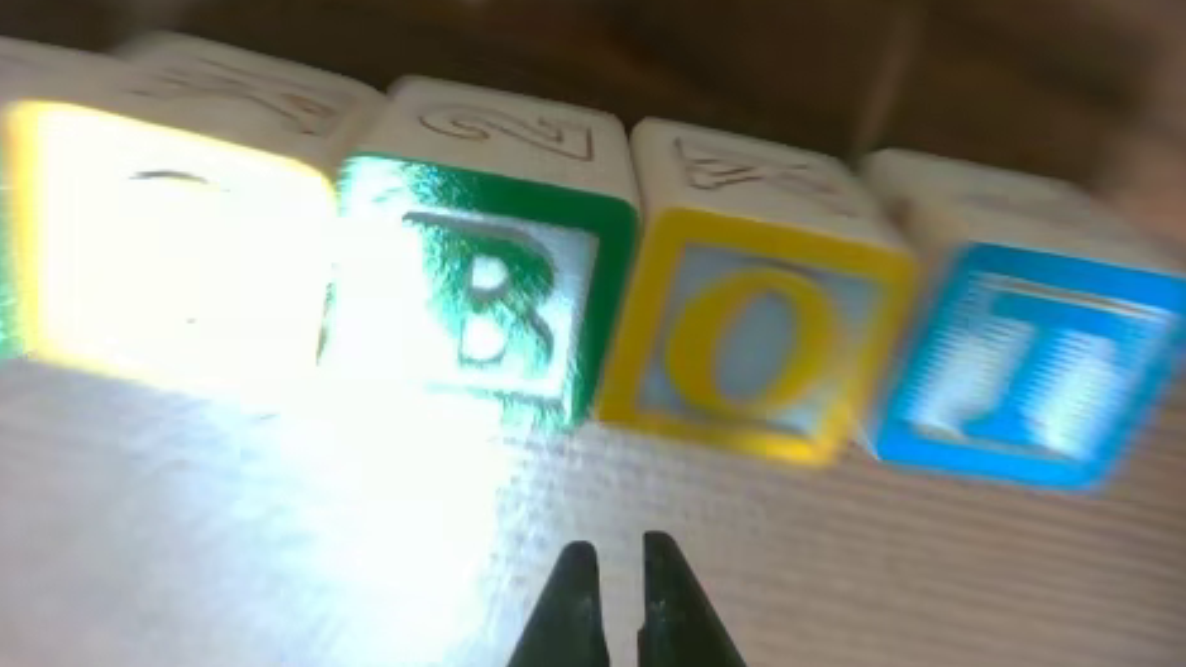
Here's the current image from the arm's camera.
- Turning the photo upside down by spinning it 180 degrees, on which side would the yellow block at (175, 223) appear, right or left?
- Right
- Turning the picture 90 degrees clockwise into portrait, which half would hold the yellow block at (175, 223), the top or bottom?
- Top
